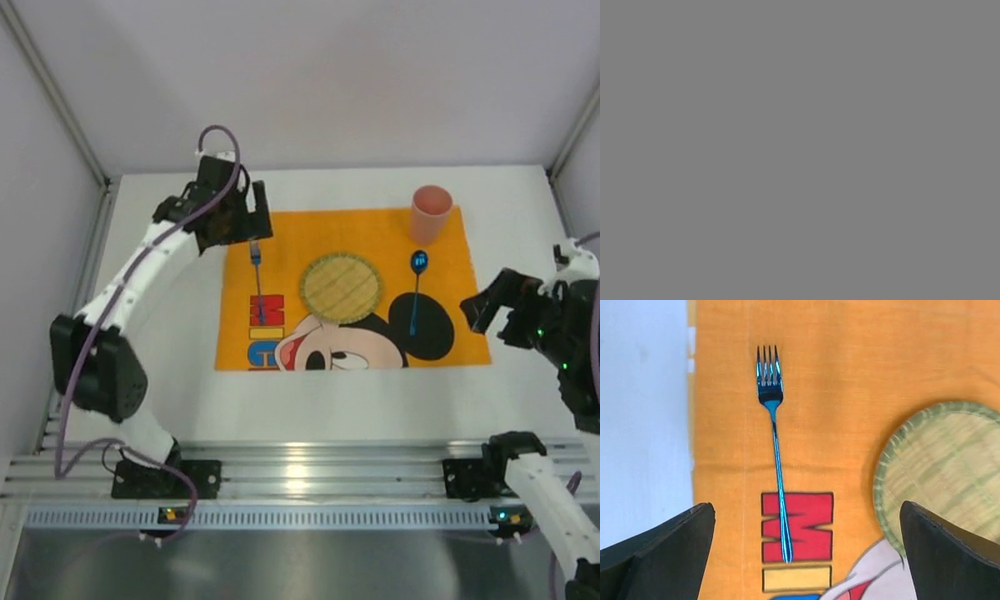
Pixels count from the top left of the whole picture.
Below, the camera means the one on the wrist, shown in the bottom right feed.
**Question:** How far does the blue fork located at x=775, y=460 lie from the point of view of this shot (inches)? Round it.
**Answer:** About 13 inches

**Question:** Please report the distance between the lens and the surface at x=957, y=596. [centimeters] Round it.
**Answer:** About 9 centimeters

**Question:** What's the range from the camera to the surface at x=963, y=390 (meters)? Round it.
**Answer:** About 0.34 meters

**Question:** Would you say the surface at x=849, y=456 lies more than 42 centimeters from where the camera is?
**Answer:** No

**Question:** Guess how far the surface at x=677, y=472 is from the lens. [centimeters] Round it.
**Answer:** About 31 centimeters

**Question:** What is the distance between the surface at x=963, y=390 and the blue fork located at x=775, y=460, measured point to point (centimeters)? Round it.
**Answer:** About 21 centimeters

